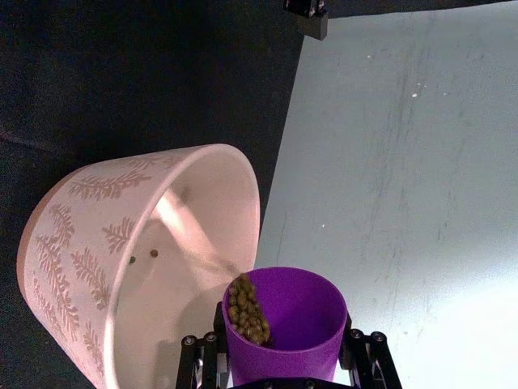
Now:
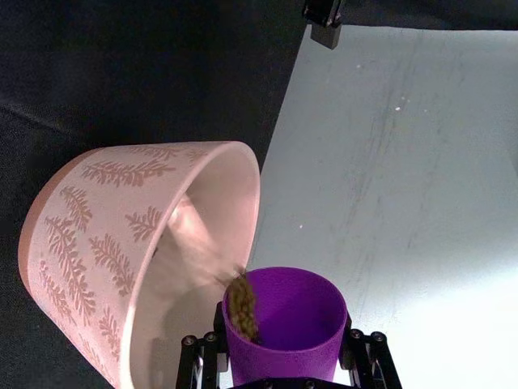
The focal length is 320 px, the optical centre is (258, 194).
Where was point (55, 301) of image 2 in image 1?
[48, 318]
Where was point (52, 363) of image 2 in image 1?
[66, 378]
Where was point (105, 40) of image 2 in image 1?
[85, 58]
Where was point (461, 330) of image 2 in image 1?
[506, 323]
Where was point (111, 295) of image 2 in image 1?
[91, 309]
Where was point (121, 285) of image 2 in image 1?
[99, 299]
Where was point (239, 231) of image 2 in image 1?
[242, 235]
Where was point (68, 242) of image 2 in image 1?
[54, 259]
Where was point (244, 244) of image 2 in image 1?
[248, 248]
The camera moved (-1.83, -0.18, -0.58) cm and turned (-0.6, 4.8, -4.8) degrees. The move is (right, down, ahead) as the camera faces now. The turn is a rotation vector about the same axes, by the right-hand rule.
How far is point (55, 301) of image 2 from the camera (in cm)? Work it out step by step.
Match in image 1: (48, 318)
Lens distortion: small
Corrected for the turn = (48, 318) rotated by (0.6, -4.8, 4.8) degrees = (-2, 302)
Disparity in x = -2 - 55 = -57 px
Pixels from centre = -2 - 258 = -260 px
Depth = (focal length * move right - pixels from centre * move ahead) / disparity = (320 * (-1.83) - (-260) * (-0.58)) / (-57) = (-585.6 - 150.8) / (-57) = -736.4 / (-57) = 12.9 cm
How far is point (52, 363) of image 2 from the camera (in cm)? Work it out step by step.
Match in image 1: (66, 378)
Lens distortion: small
Corrected for the turn = (66, 378) rotated by (0.6, -4.8, 4.8) degrees = (13, 365)
Disparity in x = 13 - 52 = -39 px
Pixels from centre = 13 - 258 = -245 px
Depth = (focal length * move right - pixels from centre * move ahead) / disparity = (320 * (-1.83) - (-245) * (-0.58)) / (-39) = (-585.6 - 142.1) / (-39) = -727.7 / (-39) = 18.7 cm
